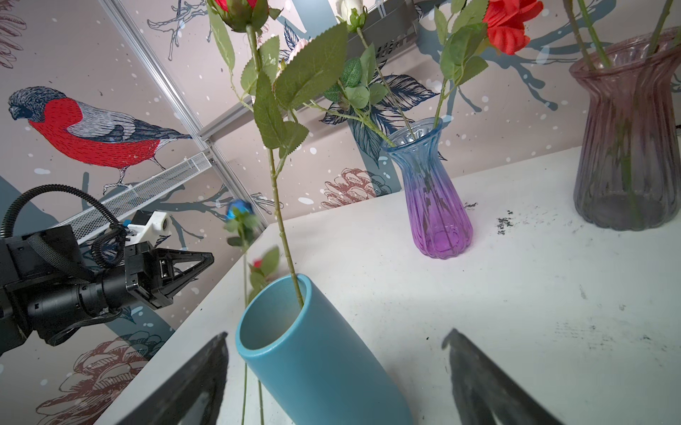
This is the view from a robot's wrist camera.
Find the gripper displacement, left-right and up-down in the camera view, that aligns it with the red rose at (507,15).
[1] 18.9 cm right and 14.8 cm up
[2] 18.9 cm left and 14.8 cm down
[3] 18.9 cm right and 14.8 cm down
[4] 18.9 cm left and 14.8 cm up
-> 1
Find the gripper displacement, left-right and up-down in the camera view, that aligns it with the blue vase at (303,351).
[1] 2.4 cm left and 7.3 cm up
[2] 2.4 cm right and 7.3 cm up
[3] 2.4 cm right and 7.3 cm down
[4] 2.4 cm left and 7.3 cm down
-> 4
22 cm forward along the gripper axis — would that still leave it short of the purple vase at (438,217)?
[1] No
[2] Yes
-> 2
Sideways distance, fingertips to the purple vase at (438,217)?
[1] 17.2 cm left
[2] 17.2 cm right
-> 2
What is the projected distance from the fingertips to the blue vase at (303,351) along the approach direction?
[1] 4.7 cm
[2] 8.5 cm
-> 1
would 10 cm of forward travel leave the gripper short of the red rose at (507,15)
[1] No
[2] Yes
-> 2
